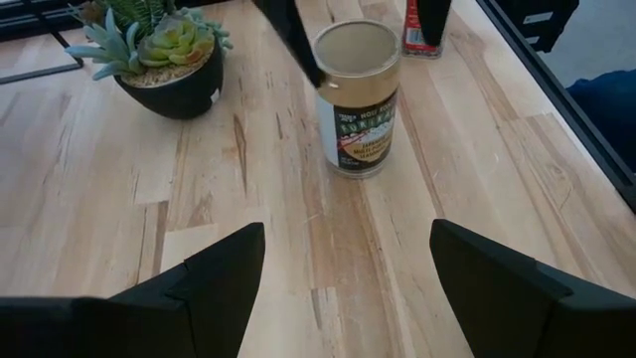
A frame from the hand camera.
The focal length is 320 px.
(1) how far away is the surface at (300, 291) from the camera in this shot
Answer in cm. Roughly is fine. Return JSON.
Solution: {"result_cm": 23}
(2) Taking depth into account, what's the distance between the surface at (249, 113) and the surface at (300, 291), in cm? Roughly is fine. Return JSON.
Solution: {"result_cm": 19}
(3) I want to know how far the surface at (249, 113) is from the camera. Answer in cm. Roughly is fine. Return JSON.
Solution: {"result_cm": 33}
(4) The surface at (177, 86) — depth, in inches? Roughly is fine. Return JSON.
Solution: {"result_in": 11}
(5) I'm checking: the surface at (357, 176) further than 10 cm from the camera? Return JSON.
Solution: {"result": true}
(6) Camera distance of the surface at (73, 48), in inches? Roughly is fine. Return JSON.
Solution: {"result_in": 10}
